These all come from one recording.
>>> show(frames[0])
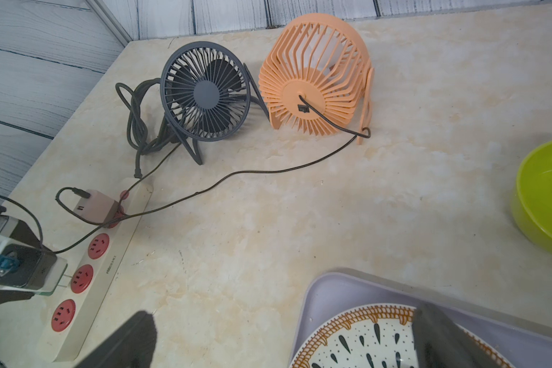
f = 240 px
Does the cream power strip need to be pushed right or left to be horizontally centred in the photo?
right

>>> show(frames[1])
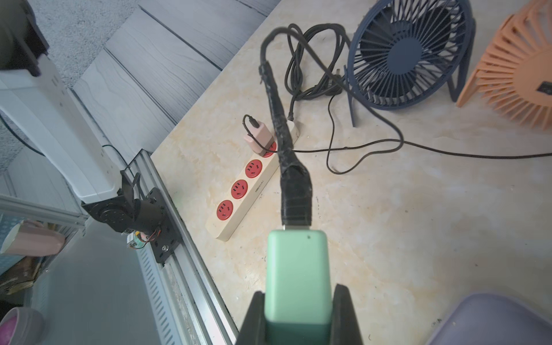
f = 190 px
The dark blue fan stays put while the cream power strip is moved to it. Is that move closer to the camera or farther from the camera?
closer

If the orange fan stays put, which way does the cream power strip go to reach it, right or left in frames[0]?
right

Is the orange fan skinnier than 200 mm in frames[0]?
yep

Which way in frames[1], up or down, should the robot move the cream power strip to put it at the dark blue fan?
up

